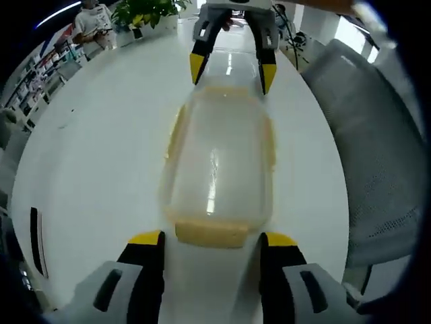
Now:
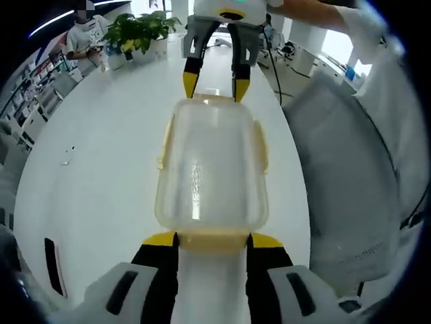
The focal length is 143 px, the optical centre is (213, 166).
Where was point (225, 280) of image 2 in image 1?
[245, 264]
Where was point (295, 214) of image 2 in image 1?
[328, 176]
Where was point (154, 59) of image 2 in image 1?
[164, 33]
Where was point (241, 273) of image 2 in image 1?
hidden
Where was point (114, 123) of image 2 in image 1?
[118, 84]
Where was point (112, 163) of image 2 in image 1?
[110, 116]
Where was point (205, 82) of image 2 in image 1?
[218, 48]
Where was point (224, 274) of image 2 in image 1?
[245, 255]
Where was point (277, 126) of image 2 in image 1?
[297, 88]
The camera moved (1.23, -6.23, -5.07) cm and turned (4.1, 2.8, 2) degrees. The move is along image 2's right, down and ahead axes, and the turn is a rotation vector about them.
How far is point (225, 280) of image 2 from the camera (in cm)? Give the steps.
In image 1: (245, 264)
Lens distortion: too large to triangulate
Estimated depth ~ 15.7 cm
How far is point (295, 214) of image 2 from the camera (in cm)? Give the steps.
In image 1: (328, 176)
Lens distortion: too large to triangulate
Estimated depth ~ 20.7 cm
